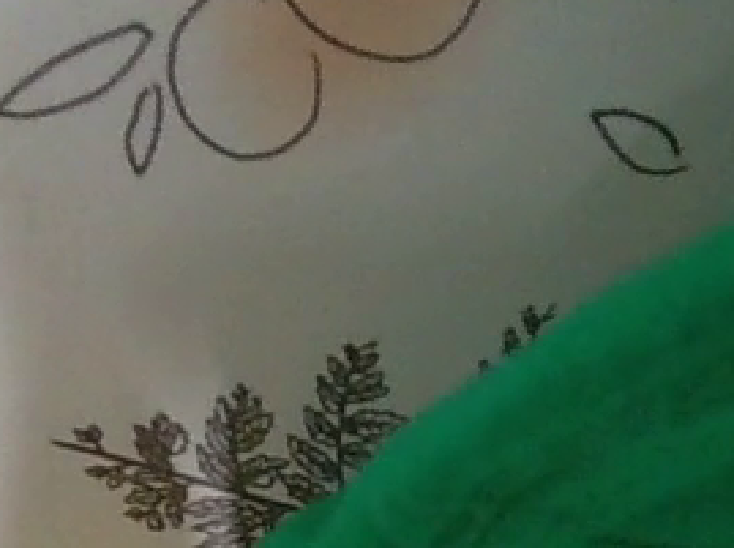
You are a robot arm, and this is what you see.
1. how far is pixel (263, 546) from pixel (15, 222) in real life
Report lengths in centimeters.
Around 2.9 centimeters, point to point.
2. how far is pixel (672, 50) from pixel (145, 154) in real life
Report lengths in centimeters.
Around 3.2 centimeters, point to point.
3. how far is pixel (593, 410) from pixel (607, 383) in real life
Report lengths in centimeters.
Around 0.2 centimeters, point to point.
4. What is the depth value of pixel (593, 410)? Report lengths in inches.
The depth is 2.8 inches.
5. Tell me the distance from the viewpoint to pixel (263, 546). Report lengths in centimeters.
Depth: 7.6 centimeters.
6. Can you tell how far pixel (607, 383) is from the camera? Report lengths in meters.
Its depth is about 0.070 meters.
